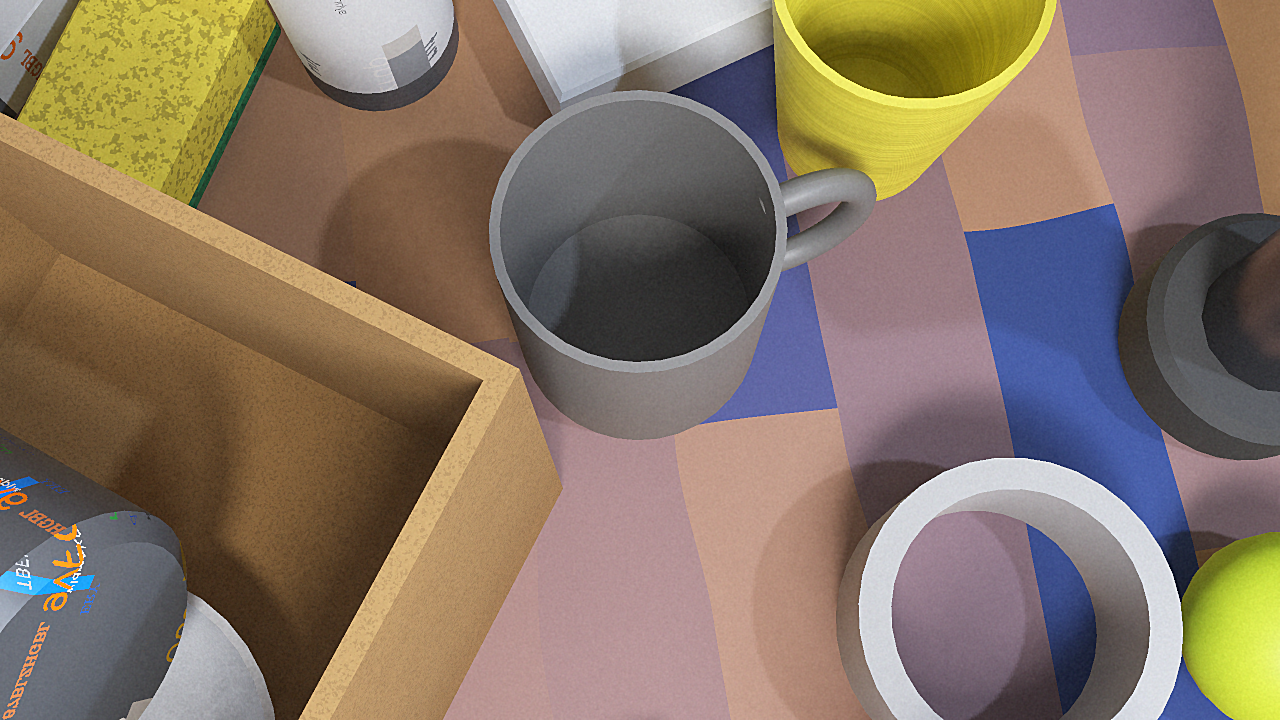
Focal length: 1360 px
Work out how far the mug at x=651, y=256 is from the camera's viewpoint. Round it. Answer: Maybe 0.47 metres.
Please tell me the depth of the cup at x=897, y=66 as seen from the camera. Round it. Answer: It's 0.49 metres away.
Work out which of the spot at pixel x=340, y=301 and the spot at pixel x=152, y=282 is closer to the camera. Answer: It's the spot at pixel x=340, y=301.
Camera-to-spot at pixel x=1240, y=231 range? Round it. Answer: Roughly 0.44 metres from the viewpoint.
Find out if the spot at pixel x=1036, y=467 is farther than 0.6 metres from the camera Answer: no
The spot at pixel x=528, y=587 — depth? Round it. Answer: Roughly 0.45 metres.
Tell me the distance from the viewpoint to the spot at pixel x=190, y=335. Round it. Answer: Its depth is about 0.47 metres.
